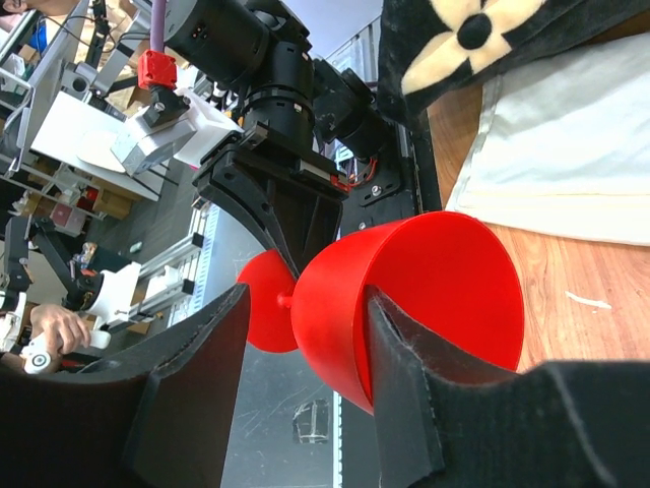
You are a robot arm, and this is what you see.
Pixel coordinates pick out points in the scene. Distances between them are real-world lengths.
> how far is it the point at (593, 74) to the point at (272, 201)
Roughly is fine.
Roughly 34cm.
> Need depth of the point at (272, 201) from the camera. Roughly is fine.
The depth is 27cm.
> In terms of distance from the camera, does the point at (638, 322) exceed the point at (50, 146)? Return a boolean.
false
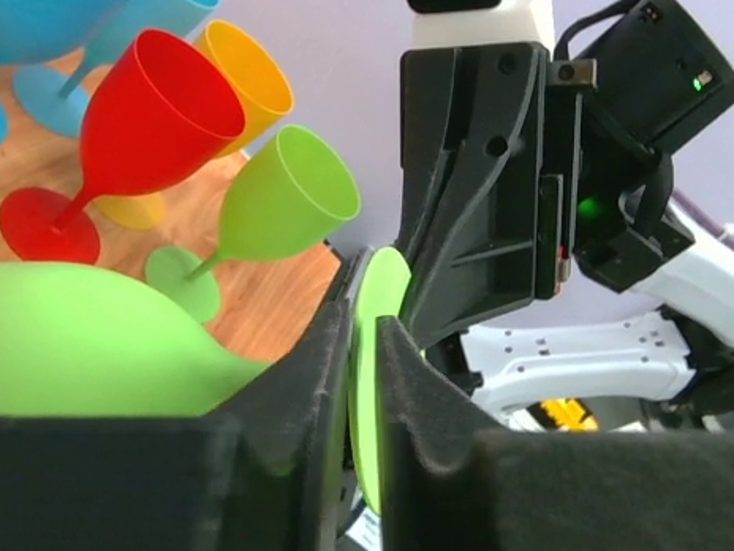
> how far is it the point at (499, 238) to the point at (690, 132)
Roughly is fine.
Roughly 13cm.
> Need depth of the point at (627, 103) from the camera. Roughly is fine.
The depth is 29cm.
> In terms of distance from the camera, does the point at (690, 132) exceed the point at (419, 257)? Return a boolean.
true
